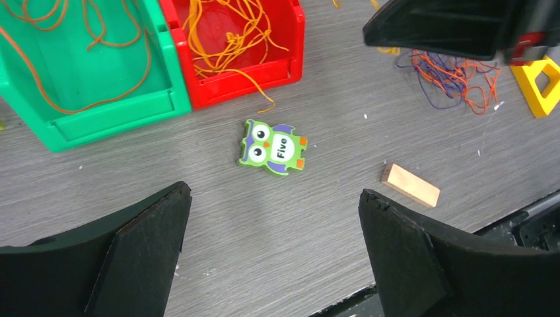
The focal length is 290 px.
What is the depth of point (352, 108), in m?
0.356
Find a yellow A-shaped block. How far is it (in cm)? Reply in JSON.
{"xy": [543, 102], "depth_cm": 43.4}
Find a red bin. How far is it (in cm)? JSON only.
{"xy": [279, 72], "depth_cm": 29.1}
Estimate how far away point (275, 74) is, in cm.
29.1
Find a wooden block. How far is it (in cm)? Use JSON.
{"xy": [397, 178], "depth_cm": 34.2}
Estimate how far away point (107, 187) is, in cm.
26.8
